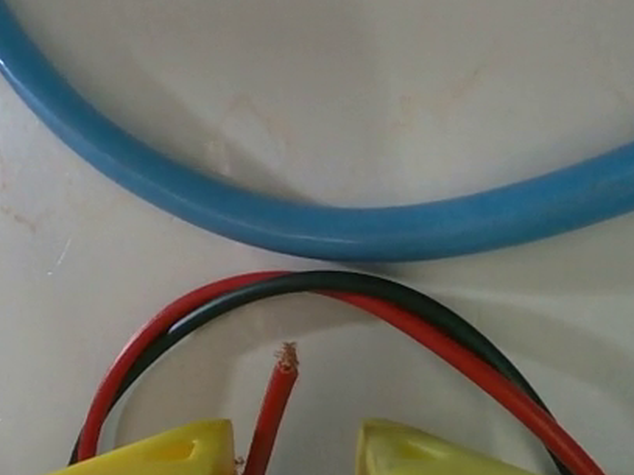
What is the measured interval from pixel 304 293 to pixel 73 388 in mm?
55

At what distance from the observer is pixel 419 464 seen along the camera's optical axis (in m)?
0.077

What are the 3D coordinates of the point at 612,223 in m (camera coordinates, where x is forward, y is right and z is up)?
(0.087, 0.041, 0.002)

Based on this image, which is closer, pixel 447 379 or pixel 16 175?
pixel 447 379

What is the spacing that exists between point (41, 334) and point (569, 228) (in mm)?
101

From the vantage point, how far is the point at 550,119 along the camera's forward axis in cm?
8.9

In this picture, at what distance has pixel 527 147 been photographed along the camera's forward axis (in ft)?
0.296

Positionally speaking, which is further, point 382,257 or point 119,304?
point 119,304

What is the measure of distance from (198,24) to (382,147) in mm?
41

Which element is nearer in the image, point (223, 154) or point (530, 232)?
point (530, 232)

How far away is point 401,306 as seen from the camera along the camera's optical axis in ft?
0.303

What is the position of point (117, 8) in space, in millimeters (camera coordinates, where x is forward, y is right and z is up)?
(114, -38, 43)

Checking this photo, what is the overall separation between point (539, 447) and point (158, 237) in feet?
0.238

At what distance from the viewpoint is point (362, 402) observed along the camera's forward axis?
3.97 inches

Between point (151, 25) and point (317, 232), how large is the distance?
51 mm

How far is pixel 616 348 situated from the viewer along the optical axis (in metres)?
0.088

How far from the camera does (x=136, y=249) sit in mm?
115

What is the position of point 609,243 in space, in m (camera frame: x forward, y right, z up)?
(0.088, 0.041, -0.001)

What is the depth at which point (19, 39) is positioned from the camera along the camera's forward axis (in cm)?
11.8

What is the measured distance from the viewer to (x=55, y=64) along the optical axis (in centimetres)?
11.9

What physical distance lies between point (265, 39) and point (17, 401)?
0.091 meters
